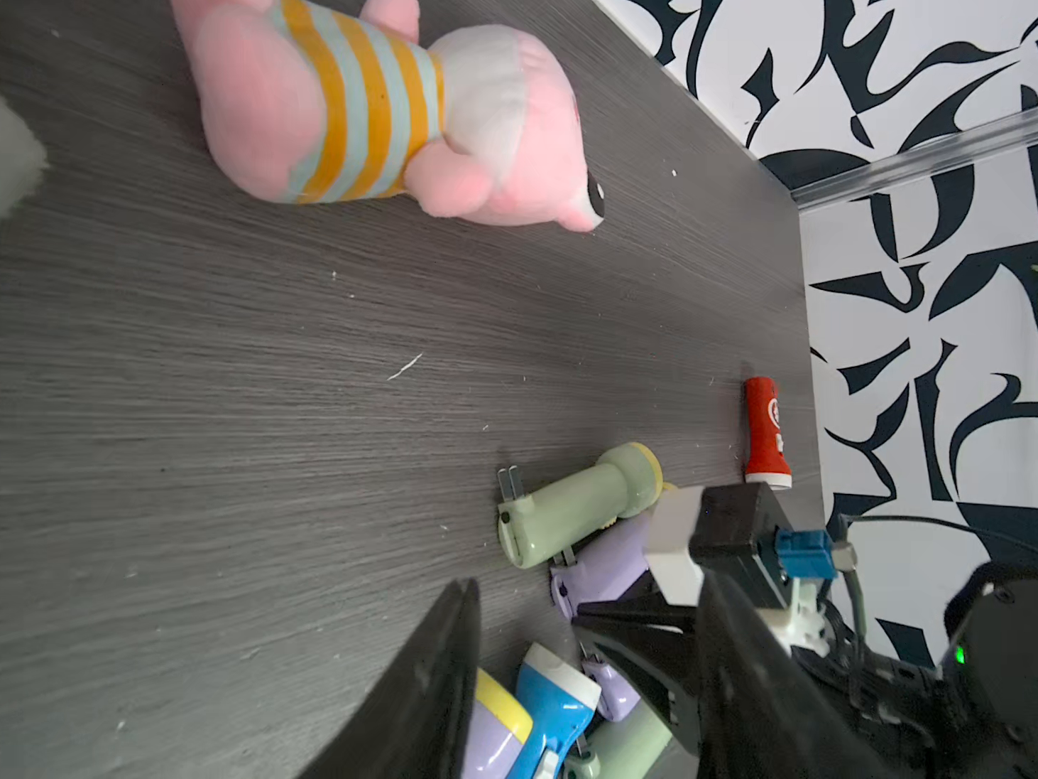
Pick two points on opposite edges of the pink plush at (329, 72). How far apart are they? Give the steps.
Physical size ≈ 15.9 cm
Edges: (189, 57), (573, 98)
Apparent size = √((573 - 189)² + (98 - 57)²) = 386 px
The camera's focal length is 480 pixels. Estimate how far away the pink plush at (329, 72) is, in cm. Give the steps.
Depth = focal length · physical size / apparent size = 480 · 15.9 / 386 = 19.8 cm
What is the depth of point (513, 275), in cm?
32.8
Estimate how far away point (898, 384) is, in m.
0.75
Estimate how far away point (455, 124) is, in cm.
21.4
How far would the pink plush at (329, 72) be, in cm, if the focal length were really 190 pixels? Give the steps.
Depth = focal length · physical size / apparent size = 190 · 15.9 / 386 = 7.8 cm
